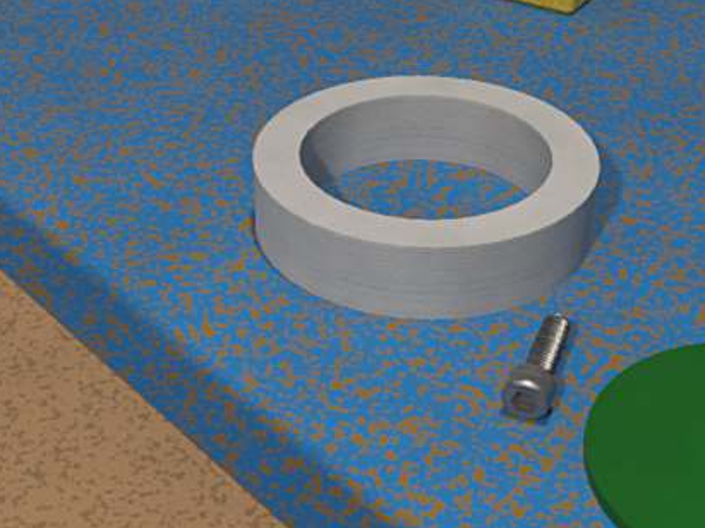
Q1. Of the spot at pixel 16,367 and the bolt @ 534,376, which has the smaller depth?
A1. spot at pixel 16,367

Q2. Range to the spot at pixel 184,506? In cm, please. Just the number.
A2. 24.7

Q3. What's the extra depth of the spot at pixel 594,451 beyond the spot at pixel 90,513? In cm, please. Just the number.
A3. 9.3

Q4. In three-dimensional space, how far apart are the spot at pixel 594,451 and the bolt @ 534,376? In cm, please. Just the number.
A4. 2.4

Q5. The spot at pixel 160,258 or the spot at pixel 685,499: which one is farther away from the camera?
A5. spot at pixel 160,258

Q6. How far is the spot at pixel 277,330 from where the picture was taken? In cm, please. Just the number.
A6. 38.5

